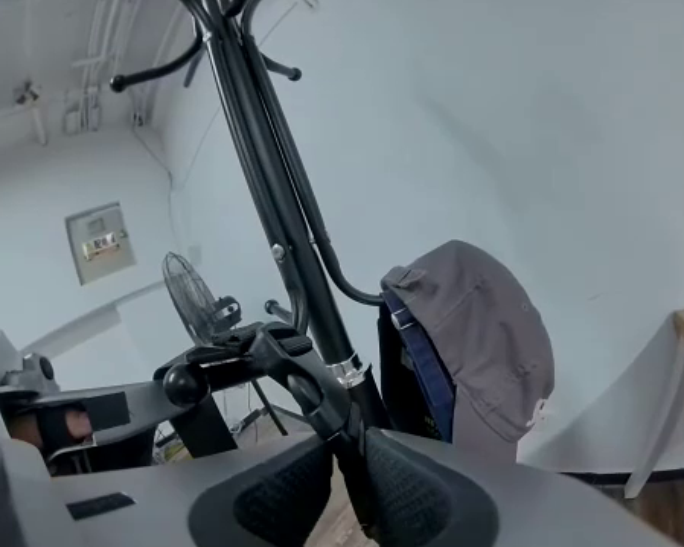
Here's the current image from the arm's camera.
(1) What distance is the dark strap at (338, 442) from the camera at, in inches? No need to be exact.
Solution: about 3 in
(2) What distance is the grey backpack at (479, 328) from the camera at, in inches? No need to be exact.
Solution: about 7 in
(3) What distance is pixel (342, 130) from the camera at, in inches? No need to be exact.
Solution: about 29 in
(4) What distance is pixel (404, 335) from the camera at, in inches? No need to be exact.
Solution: about 7 in
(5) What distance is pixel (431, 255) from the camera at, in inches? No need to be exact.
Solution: about 8 in
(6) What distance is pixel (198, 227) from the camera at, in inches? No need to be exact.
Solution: about 63 in
